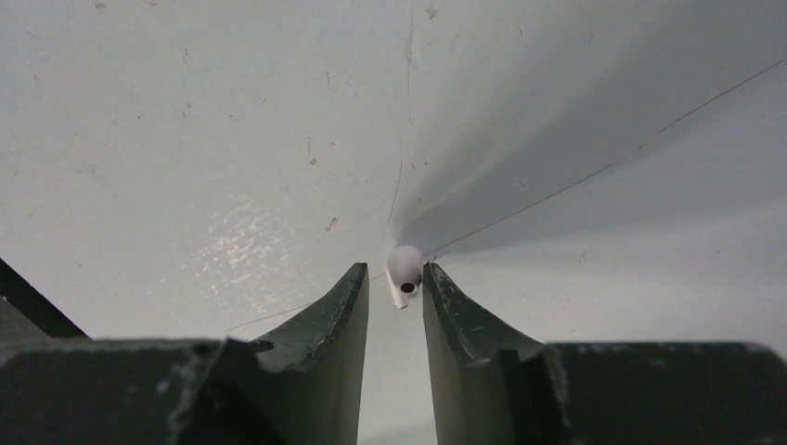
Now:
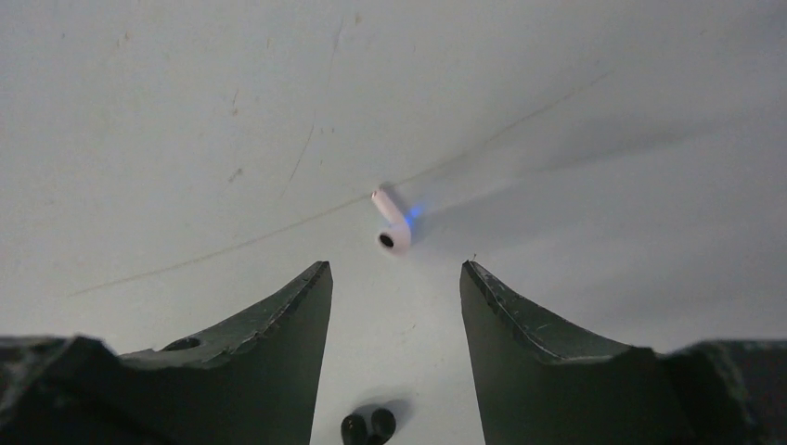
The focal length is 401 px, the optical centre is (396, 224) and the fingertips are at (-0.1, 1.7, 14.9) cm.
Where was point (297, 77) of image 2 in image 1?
[371, 109]
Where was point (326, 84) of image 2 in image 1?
[407, 112]
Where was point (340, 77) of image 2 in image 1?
[422, 99]
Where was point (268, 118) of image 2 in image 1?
[350, 162]
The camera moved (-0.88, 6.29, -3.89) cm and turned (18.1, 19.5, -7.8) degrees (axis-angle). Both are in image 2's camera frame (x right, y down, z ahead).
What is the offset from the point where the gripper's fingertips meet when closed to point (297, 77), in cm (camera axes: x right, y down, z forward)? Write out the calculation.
Same point in image 1: (371, 109)
Lens distortion: small
Corrected for the turn = (371, 109) rotated by (-18.1, -19.5, 7.8) degrees = (237, 224)
Shift in y = 224 - 77 = 147 px
Pixels from centre = 224 - 224 = 0 px
Depth = (focal length × move down - pixels from centre × move ahead) / shift = (401 × 6.29 - 0 × (-3.89)) / 147 = (2522.29 - 0) / 147 = 2522.29 / 147 = 17.2 cm
Right of the camera = (x - centre x) × depth / focal length = (297 - 396) × 17.2 / 401 = -4.2 cm
Down from the camera = (y - centre y) × depth / focal length = (77 - 224) × 17.2 / 401 = -6.3 cm
From the fingertips = (right, down, depth) - fingertips = (-4.2, -6.3, 17.2) - (-0.1, 1.7, 14.9) = (-4.1, -8.0, 2.3) cm
Is that point where the fingertips would close? no
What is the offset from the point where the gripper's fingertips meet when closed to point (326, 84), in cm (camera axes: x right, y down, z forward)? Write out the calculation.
Same point in image 1: (407, 112)
Lens distortion: small
Corrected for the turn = (407, 112) rotated by (-18.1, -19.5, 7.8) degrees = (275, 233)
Shift in y = 233 - 84 = 149 px
Pixels from centre = 233 - 224 = 9 px
Depth = (focal length × move down - pixels from centre × move ahead) / shift = (401 × 6.29 - 9 × (-3.89)) / 149 = (2522.29 - (-35.01)) / 149 = 2557.3 / 149 = 17.2 cm
Right of the camera = (x - centre x) × depth / focal length = (326 - 396) × 17.2 / 401 = -3.0 cm
Down from the camera = (y - centre y) × depth / focal length = (84 - 224) × 17.2 / 401 = -6.0 cm
From the fingertips = (right, down, depth) - fingertips = (-3.0, -6.0, 17.2) - (-0.1, 1.7, 14.9) = (-2.9, -7.7, 2.3) cm
Is that point where the fingertips would close? no
